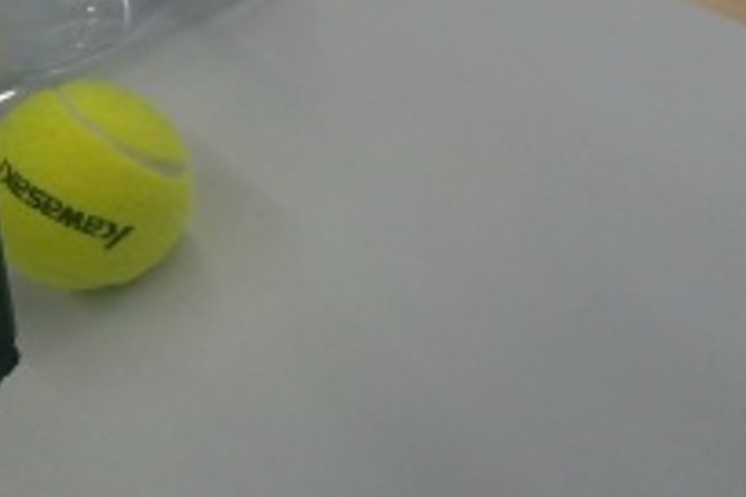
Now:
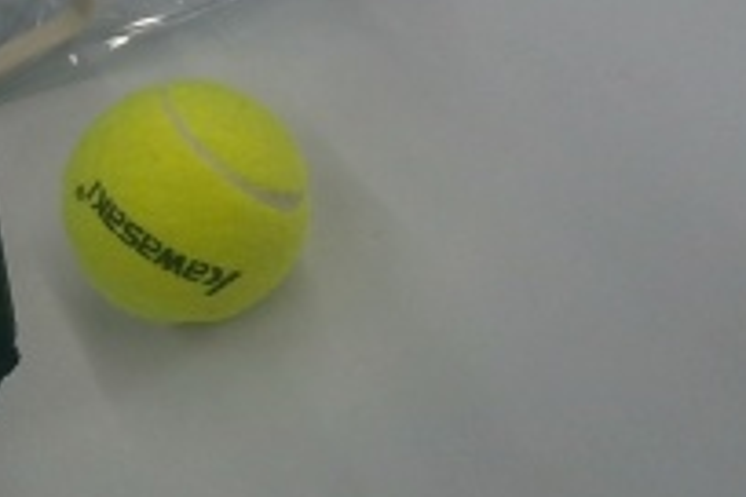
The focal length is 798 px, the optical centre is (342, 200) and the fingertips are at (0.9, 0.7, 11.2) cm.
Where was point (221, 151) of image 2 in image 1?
[107, 126]
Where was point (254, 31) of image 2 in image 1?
[143, 71]
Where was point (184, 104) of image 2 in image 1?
[74, 93]
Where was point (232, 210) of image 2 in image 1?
[119, 171]
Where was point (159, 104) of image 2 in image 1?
[52, 95]
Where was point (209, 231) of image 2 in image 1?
[102, 190]
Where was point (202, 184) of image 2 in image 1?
[94, 152]
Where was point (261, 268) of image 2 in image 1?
[151, 225]
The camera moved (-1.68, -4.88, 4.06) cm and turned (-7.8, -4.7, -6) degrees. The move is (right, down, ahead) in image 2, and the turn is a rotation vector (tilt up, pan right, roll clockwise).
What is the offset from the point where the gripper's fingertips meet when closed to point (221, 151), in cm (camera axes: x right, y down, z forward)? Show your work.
In image 1: (107, 126)
Lens distortion: small
With the camera's turn undone = (107, 126) rotated by (7.8, 4.7, 6) degrees = (187, -4)
Disparity in y = -4 - 151 = -155 px
Pixels from centre = -4 - 200 = -204 px
Depth = (focal length × move down - pixels from centre × move ahead) / disparity = (798 × (-4.88) - (-204) × 4.06) / (-155) = (-3894.24 - (-828.24)) / (-155) = -3066 / (-155) = 19.8 cm
Right of the camera = (x - centre x) × depth / focal length = (221 - 342) × 19.8 / 798 = -3.0 cm
Down from the camera = (y - centre y) × depth / focal length = (151 - 200) × 19.8 / 798 = -1.2 cm
Offset = (right, down, depth) - fingertips = (-3.0, -1.2, 19.8) - (0.9, 0.7, 11.2) = (-3.9, -1.9, 8.6) cm
Between the fingers? no
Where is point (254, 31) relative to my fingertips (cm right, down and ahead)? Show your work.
In image 1: (143, 71)
Lens distortion: small
With the camera's turn undone = (143, 71) rotated by (7.8, 4.7, 6) degrees = (226, -58)
Disparity in y = -58 - 31 = -89 px
Pixels from centre = -58 - 200 = -258 px
Depth = (focal length × move down - pixels from centre × move ahead) / disparity = (798 × (-4.88) - (-258) × 4.06) / (-89) = (-3894.24 - (-1047.48)) / (-89) = -2846.76 / (-89) = 32.0 cm
Right of the camera = (x - centre x) × depth / focal length = (254 - 342) × 32.0 / 798 = -3.5 cm
Down from the camera = (y - centre y) × depth / focal length = (31 - 200) × 32.0 / 798 = -6.8 cm
Offset = (right, down, depth) - fingertips = (-3.5, -6.8, 32.0) - (0.9, 0.7, 11.2) = (-4.4, -7.5, 20.8) cm
Between the fingers? no
